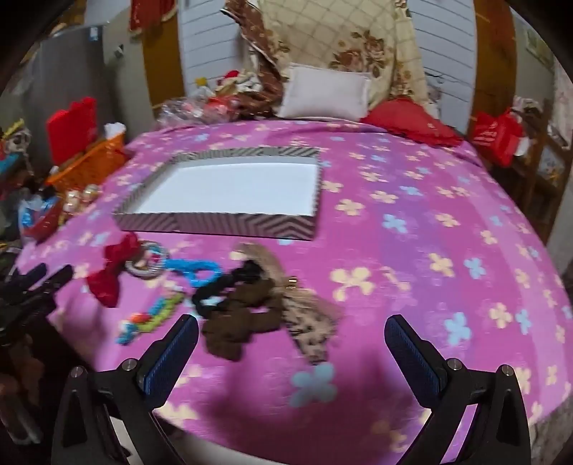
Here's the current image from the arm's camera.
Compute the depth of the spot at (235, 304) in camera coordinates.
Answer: 7.5in
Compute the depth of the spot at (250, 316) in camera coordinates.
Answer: 7.2in
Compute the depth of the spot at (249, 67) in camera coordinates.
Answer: 32.9in
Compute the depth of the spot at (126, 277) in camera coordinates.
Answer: 9.2in
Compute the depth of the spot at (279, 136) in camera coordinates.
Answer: 20.7in
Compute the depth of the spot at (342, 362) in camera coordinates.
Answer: 6.3in
